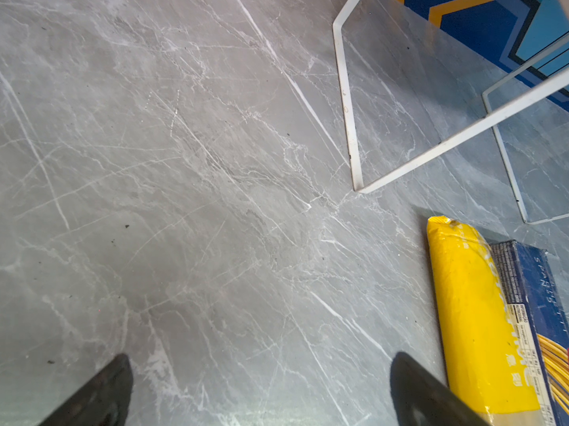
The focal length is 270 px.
Query: Guess how far the point at x=109, y=97 is from the lens.
a) 0.083 m
b) 0.178 m
c) 0.038 m
d) 0.018 m
Result: b) 0.178 m
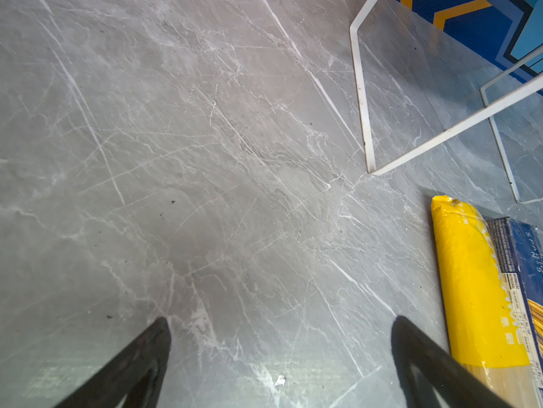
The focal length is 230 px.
Query: Guess how far the point at x=398, y=163 is from the lens.
a) 0.370 m
b) 0.210 m
Result: b) 0.210 m
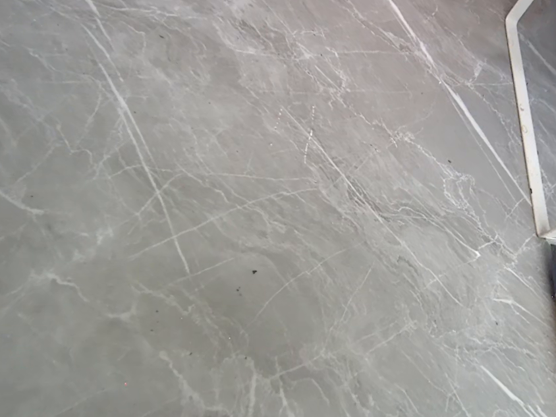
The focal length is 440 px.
Query: Guess how far the point at x=462, y=295 is from the lens.
a) 0.246 m
b) 0.123 m
c) 0.062 m
d) 0.491 m
Result: a) 0.246 m
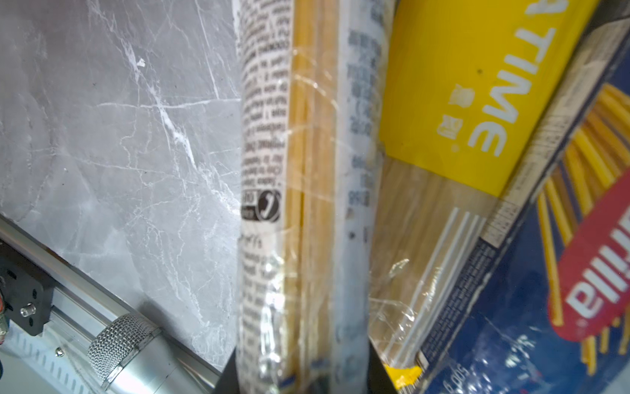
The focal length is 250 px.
Query: Guess how far the point at x=214, y=12 is from the lens.
a) 0.169 m
b) 0.266 m
Result: a) 0.169 m
